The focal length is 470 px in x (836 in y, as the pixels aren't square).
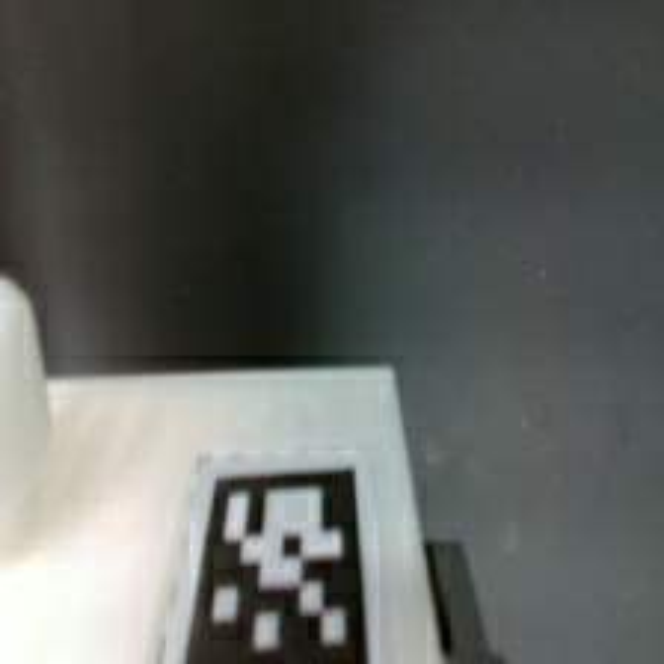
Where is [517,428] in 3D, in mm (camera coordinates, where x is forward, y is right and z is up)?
(145, 56, -18)

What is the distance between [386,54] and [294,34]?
23mm

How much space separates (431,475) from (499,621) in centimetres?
4.3

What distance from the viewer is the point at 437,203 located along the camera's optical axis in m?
0.13

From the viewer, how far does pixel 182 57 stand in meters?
0.12

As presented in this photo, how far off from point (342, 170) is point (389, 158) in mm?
13

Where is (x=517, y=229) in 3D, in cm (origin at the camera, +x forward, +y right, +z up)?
(13.0, 5.0, 1.5)

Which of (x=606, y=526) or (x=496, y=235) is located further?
(x=606, y=526)

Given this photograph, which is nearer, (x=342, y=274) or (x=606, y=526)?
(x=342, y=274)

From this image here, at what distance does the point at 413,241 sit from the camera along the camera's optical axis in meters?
0.13

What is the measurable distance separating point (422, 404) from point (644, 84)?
0.08m

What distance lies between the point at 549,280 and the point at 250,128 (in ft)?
0.28

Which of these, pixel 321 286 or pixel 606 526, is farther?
pixel 606 526

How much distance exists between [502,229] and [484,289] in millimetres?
11

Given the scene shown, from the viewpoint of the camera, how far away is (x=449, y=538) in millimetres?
155

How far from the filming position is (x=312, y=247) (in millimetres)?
130

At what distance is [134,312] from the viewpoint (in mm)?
134

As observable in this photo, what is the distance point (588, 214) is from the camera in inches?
5.10

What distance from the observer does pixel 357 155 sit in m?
0.12

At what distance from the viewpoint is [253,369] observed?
5.47 inches

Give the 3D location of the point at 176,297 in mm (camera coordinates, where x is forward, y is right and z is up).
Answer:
(133, -45, 5)
